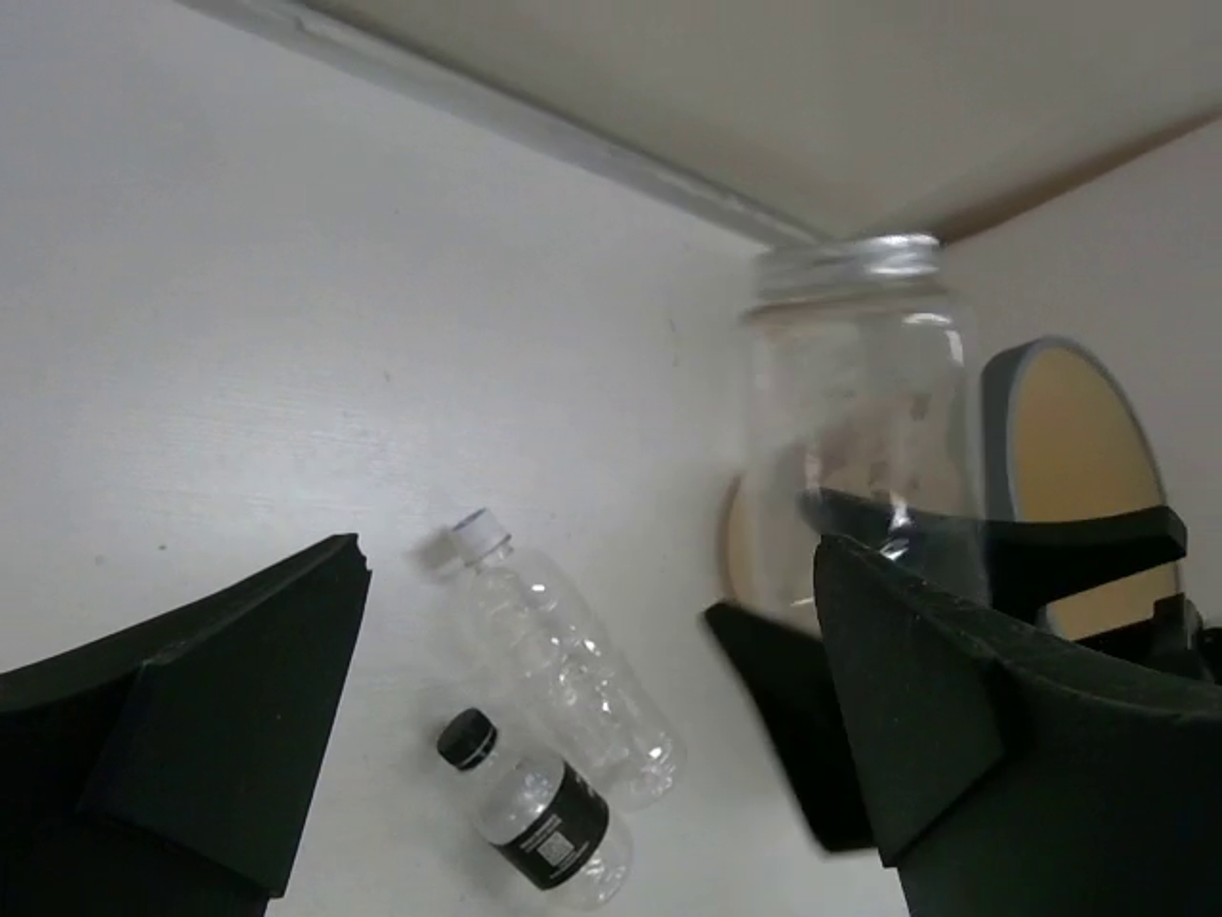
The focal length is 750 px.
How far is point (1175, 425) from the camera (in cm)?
64.7
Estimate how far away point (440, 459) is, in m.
0.480
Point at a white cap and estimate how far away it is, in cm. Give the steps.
Position in the image: (478, 535)
Opposite edges: (457, 550), (497, 520)
Span in the image = √((497 - 457)² + (550 - 520)²) = 50 px
Actual span ≈ 2.9 cm
Depth = focal length · actual span / span in the image = 750 · 2.9 / 50 = 43.5 cm
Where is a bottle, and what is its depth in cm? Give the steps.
Position in the image: (548, 822)
Opposite edges: (497, 847), (570, 767)
Span in the image = √((570 - 497)² + (847 - 767)²) = 108 px
Actual span ≈ 5.8 cm
Depth = focal length · actual span / span in the image = 750 · 5.8 / 108 = 40.3 cm
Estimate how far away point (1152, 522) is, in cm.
23.4
